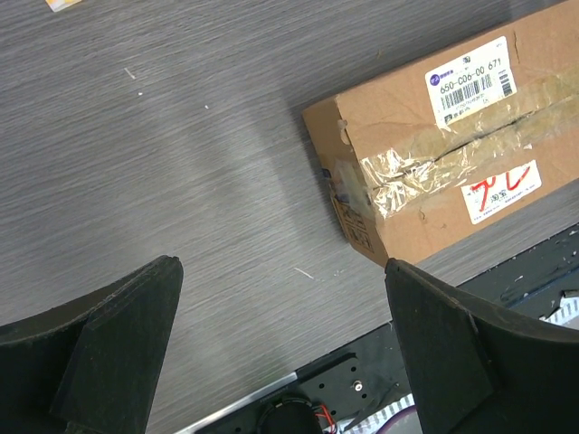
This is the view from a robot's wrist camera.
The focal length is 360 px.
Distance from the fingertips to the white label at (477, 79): 9.1 inches.
